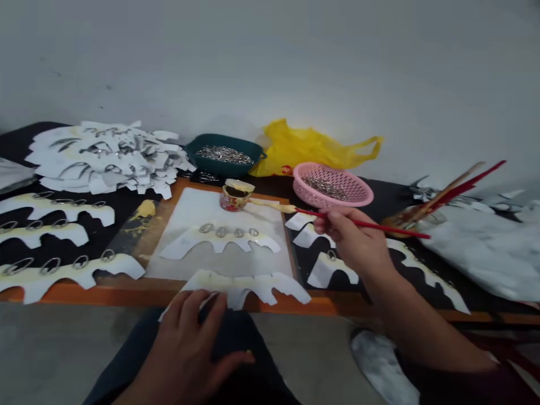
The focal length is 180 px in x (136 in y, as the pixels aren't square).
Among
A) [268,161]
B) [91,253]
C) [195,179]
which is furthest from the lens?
[268,161]

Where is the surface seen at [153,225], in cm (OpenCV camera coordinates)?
(-23.4, 6.2, 31.7)

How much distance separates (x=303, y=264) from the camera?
0.377 meters

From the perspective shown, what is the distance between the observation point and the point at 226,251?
0.334m

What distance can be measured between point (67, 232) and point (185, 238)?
0.661 ft

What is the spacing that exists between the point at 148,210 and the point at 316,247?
0.388 m

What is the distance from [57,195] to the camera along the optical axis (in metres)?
0.297

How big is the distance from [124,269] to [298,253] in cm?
32.7

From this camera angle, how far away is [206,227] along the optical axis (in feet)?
1.174

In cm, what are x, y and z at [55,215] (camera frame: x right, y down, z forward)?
(-39.9, 3.2, 26.1)

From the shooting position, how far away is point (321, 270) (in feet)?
1.249

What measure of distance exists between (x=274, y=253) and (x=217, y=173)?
12.69 inches

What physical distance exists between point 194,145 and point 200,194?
0.684 feet

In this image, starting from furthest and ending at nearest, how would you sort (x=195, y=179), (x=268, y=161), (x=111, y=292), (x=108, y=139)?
(x=268, y=161)
(x=195, y=179)
(x=108, y=139)
(x=111, y=292)

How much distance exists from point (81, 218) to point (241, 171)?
0.394 meters

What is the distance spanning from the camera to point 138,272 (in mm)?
247

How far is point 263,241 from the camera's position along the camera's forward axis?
0.381m

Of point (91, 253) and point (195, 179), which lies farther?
point (195, 179)

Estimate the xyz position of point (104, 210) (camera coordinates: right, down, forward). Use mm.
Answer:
(-329, 23, 297)

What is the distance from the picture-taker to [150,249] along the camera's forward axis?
0.281 metres

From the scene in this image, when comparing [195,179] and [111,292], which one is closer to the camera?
[111,292]

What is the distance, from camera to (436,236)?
0.532 m
